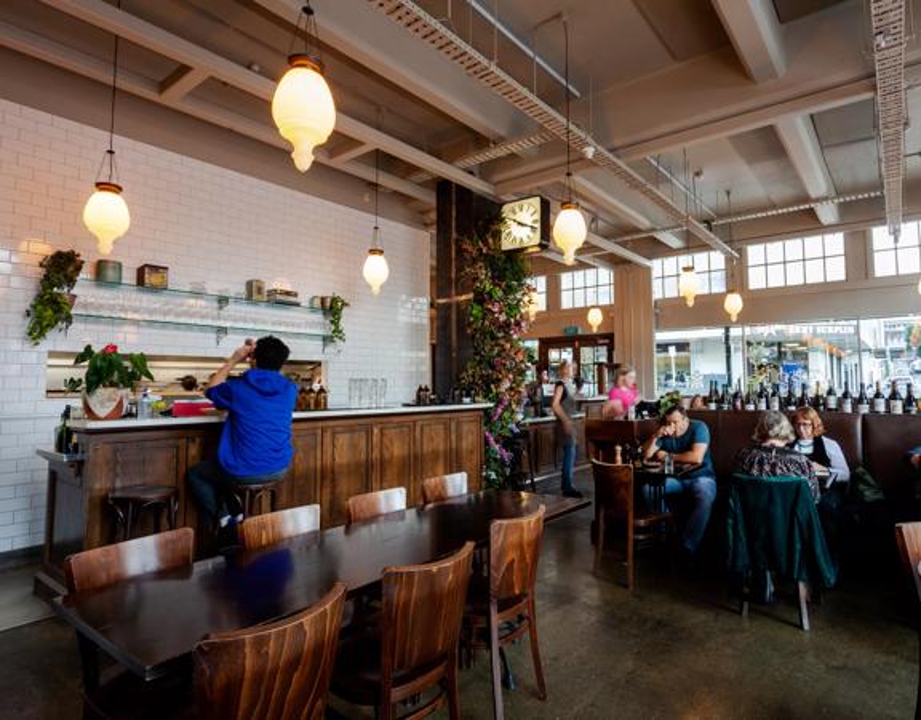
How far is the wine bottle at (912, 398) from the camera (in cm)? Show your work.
Endpoints: (912, 382), (909, 414)
Actual size ≈ 31.3 cm
Size in pixels = √((912 − 909)² + (414 − 382)²) = 32 px
Focal length ≈ 540 px
Depth = focal length × actual size / size in pixels = 540 × 31.3 / 32 = 528.2 cm
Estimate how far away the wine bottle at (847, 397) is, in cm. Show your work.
Endpoints: (847, 381), (847, 412)
Actual size ≈ 31.8 cm
Size in pixels = 412 − 381 = 31 px
Depth = focal length × actual size / size in pixels = 540 × 31.8 / 31 = 553.9 cm
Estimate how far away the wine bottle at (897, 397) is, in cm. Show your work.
Endpoints: (895, 380), (896, 414)
Actual size ≈ 32.1 cm
Size in pixels = √((896 − 895)² + (414 − 380)²) = 34 px
Depth = focal length × actual size / size in pixels = 540 × 32.1 / 34 = 509.8 cm
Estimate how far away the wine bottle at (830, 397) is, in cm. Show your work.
Endpoints: (831, 384), (830, 410)
Actual size ≈ 27.5 cm
Size in pixels = √((831 − 830)² + (410 − 384)²) = 26 px
Depth = focal length × actual size / size in pixels = 540 × 27.5 / 26 = 571.2 cm
